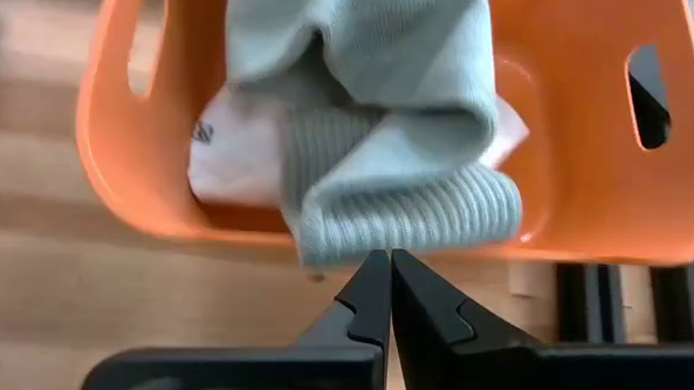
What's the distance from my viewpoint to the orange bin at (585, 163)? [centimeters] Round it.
18 cm.
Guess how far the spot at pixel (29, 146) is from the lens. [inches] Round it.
7 in.
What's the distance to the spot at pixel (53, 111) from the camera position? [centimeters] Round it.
18 cm.
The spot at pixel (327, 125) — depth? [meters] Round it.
0.16 m.
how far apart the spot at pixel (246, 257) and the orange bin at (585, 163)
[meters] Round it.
0.17 m.
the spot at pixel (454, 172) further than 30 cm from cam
No.
